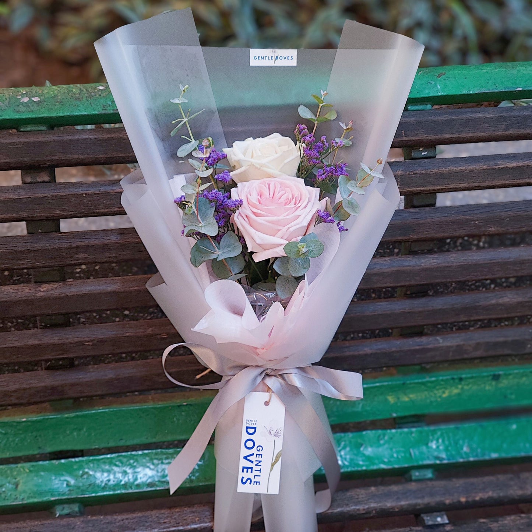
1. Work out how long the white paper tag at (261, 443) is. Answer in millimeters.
At its longest, the white paper tag at (261, 443) measures roughly 95 millimeters.
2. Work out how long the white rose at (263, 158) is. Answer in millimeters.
At its longest, the white rose at (263, 158) measures roughly 64 millimeters.
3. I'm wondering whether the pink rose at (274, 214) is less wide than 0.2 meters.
yes
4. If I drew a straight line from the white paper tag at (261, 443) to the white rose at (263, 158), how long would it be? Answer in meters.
The white rose at (263, 158) lies at a distance from the white paper tag at (261, 443) of about 0.266 meters.
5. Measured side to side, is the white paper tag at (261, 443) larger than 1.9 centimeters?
yes
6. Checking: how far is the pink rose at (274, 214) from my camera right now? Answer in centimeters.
In camera coordinates, the pink rose at (274, 214) has a depth of 67.7 centimeters.
